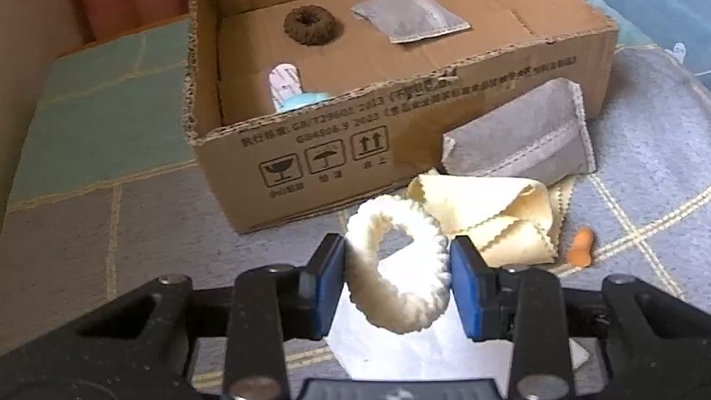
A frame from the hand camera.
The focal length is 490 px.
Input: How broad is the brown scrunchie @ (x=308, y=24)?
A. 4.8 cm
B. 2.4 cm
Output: A
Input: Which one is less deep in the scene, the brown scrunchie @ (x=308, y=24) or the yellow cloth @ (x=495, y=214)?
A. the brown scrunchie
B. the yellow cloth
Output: B
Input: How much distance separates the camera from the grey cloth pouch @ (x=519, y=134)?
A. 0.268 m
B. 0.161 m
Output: A
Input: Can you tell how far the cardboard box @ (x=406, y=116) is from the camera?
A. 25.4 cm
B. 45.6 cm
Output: A
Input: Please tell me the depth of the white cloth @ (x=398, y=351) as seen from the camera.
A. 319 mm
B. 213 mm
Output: B
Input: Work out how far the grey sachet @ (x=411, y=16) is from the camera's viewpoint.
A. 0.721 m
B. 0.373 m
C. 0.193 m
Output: B
